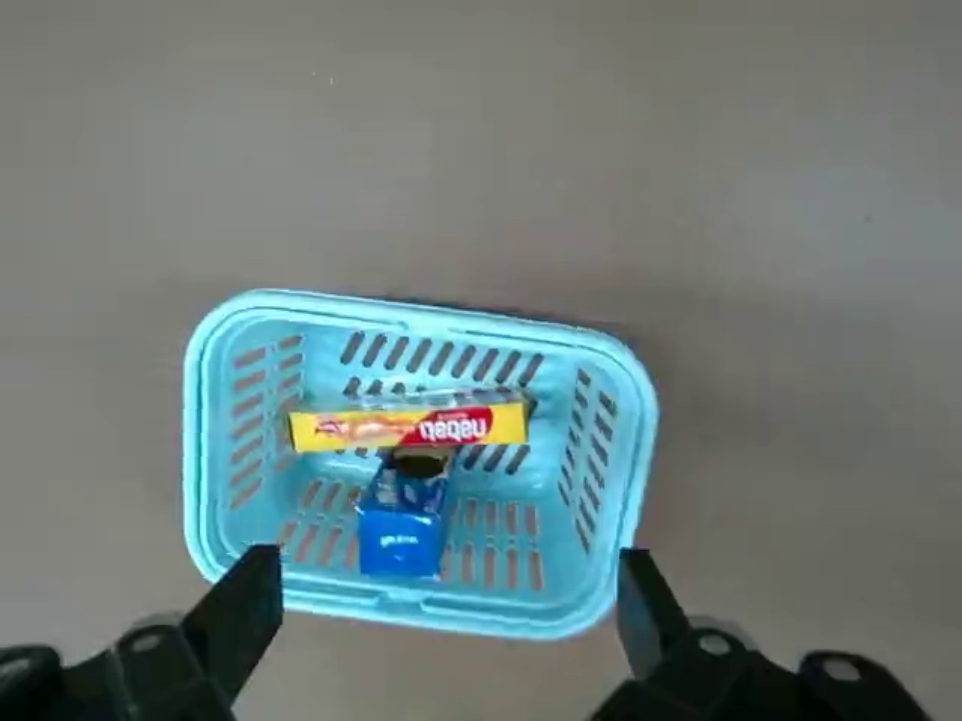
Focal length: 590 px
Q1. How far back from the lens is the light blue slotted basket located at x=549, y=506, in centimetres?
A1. 56.9

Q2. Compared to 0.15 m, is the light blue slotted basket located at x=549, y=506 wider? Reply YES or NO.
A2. YES

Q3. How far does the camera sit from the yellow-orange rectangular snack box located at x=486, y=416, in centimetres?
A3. 48.2

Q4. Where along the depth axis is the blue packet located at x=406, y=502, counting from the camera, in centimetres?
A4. 43.5

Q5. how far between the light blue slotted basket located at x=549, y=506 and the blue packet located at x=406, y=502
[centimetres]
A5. 18.4

